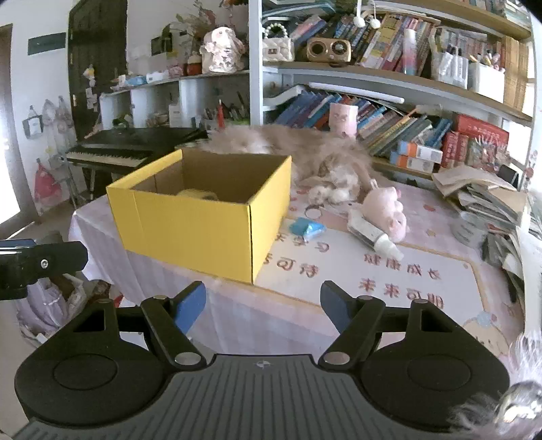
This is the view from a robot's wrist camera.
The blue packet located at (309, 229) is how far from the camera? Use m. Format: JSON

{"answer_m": 0.423}

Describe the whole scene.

A table with a patterned cover holds an open yellow box, a pink plush toy and a few small items. Behind it are shelves packed with books and other objects, and a black keyboard sits to the left. Black gripper parts are visible along the bottom and left edges.

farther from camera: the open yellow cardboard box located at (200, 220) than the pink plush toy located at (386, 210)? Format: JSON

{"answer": false}

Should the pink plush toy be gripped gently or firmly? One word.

Gently

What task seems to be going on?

Sorting or tidying tabletop items

